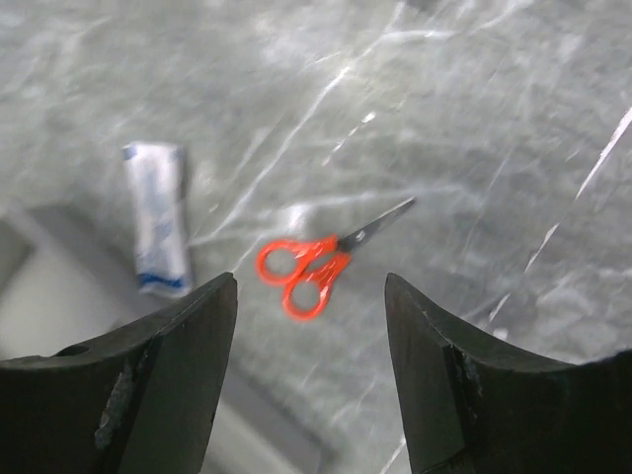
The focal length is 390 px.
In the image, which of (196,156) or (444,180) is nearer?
(444,180)

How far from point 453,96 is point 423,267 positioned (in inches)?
3.25

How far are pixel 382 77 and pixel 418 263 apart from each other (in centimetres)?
9.1

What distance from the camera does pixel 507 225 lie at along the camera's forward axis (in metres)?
0.18

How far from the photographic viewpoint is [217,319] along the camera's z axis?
0.12 metres

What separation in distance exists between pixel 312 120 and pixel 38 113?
16.0cm

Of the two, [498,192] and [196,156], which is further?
[196,156]

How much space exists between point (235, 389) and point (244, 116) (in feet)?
0.49

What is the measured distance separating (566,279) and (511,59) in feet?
0.34

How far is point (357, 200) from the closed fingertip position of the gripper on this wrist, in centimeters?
6.2

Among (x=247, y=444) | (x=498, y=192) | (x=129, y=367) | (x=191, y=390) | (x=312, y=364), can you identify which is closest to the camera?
(x=129, y=367)

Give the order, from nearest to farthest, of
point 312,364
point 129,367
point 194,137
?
point 129,367
point 194,137
point 312,364

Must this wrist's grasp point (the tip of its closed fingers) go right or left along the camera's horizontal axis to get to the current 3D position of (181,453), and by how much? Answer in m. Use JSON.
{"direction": "left", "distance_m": 0.029}

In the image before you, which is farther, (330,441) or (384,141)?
(330,441)

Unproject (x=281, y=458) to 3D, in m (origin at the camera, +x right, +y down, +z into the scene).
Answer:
(-0.022, 0.118, 0.204)

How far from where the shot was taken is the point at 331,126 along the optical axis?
189mm

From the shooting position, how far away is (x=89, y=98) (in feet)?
0.69

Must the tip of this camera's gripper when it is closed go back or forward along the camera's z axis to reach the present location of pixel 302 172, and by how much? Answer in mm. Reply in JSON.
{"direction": "forward", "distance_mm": 48}

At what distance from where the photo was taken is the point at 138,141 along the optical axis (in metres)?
0.21

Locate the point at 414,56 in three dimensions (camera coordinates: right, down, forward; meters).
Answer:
(0.041, -0.080, 0.174)

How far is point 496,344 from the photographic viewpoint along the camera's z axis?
0.08 meters

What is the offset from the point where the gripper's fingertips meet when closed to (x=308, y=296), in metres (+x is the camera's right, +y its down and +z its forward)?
(-0.003, 0.015, 0.064)

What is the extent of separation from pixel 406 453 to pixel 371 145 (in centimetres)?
17.8

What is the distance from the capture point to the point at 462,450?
0.224ft

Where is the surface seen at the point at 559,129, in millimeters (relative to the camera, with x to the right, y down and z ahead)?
(104, -46, 170)

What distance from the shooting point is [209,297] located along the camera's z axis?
0.377ft

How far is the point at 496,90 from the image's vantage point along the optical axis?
17.1cm
